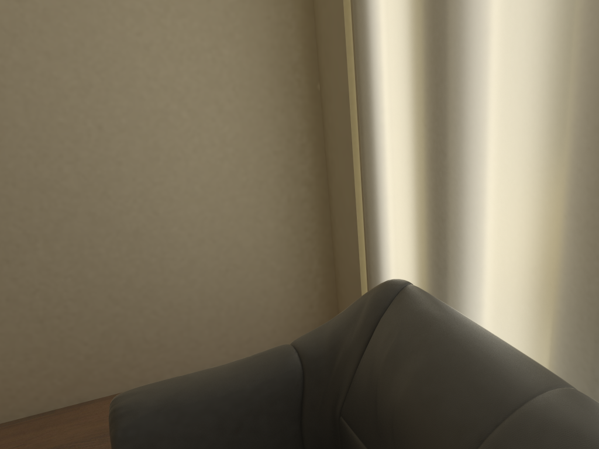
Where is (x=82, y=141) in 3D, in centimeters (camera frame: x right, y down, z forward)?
(-90, -35, 216)

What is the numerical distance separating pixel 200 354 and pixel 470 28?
1986mm

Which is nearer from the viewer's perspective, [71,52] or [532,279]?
[532,279]

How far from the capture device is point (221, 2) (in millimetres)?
2169

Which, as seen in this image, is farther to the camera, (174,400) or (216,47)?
(216,47)

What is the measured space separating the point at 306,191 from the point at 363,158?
0.56 meters

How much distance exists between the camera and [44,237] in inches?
87.6

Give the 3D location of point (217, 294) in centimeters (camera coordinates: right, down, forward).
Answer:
(-40, 34, 254)

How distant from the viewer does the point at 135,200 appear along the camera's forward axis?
2296 millimetres

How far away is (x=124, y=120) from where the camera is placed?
219 cm

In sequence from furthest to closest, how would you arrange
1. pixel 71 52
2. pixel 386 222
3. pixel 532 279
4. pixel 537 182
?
pixel 71 52, pixel 386 222, pixel 532 279, pixel 537 182

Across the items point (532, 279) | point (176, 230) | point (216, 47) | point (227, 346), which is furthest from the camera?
point (227, 346)

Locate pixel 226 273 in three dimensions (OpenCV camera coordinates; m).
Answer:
(-0.36, 0.24, 2.53)

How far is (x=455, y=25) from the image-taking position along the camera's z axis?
1303 mm

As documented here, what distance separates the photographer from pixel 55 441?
2.25m

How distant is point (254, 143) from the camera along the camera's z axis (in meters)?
2.38

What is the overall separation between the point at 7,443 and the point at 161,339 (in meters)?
0.77

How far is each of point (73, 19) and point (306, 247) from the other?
1.42 metres

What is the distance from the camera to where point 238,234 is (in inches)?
97.9

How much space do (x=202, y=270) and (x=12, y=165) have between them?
92cm

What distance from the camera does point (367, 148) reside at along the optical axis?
197cm

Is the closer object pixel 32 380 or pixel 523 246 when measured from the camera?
pixel 523 246

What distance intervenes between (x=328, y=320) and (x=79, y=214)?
4.43 feet
